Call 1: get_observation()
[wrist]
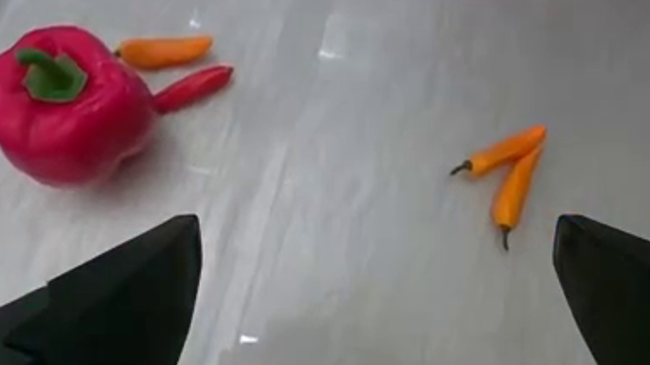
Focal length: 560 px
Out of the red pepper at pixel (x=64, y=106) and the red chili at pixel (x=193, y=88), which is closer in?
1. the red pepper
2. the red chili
1
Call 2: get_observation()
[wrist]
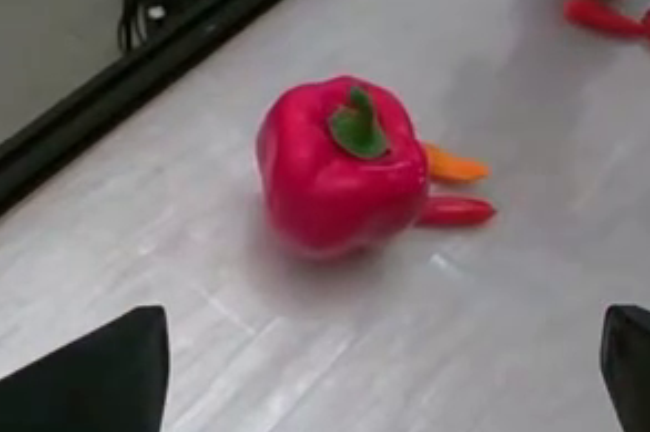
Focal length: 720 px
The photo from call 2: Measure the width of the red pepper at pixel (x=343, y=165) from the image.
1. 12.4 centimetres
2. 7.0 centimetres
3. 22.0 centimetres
2
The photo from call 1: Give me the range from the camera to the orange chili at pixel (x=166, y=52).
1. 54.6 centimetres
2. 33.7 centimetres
2
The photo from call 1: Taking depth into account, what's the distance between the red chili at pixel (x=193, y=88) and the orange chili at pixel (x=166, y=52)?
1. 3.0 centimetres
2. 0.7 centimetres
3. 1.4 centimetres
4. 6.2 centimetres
1
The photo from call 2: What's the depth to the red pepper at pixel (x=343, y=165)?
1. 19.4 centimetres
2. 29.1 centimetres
2
